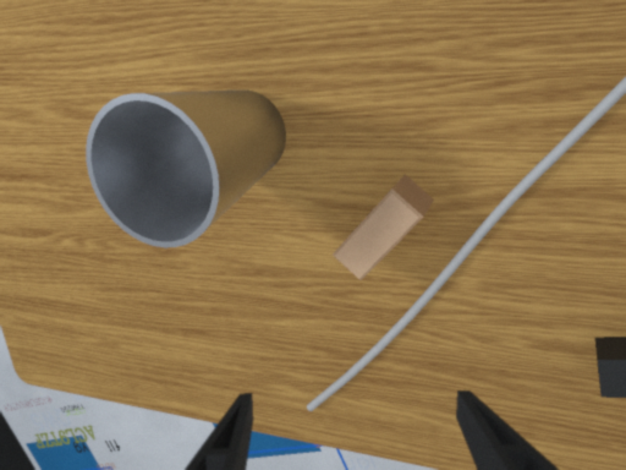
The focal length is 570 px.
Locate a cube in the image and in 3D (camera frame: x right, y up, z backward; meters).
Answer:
[611,366], at (0.151, -0.066, -0.286)

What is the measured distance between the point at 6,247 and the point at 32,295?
4.4 centimetres

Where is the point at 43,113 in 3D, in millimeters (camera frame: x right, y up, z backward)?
(-188, 85, -395)

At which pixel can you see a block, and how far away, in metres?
(384, 227), 0.295 metres

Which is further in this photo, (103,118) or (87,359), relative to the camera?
(87,359)

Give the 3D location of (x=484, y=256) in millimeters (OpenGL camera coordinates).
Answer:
(95, -12, -314)

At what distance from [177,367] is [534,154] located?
0.30 meters

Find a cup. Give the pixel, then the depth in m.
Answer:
(171, 163), 0.315 m

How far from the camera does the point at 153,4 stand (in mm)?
334

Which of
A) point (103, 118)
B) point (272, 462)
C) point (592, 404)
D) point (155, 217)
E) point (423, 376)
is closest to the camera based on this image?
point (103, 118)

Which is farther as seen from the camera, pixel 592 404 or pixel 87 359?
pixel 87 359

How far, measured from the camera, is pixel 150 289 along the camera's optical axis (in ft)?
1.37

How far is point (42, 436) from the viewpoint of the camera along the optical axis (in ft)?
1.77

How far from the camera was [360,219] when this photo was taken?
0.33 meters

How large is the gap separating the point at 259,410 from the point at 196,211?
0.19 m

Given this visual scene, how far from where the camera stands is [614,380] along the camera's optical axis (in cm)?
28.8

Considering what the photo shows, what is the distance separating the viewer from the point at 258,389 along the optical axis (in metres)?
0.41

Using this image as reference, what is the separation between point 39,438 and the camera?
542 mm

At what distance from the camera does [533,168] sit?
285mm

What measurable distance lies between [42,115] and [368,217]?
25.2cm
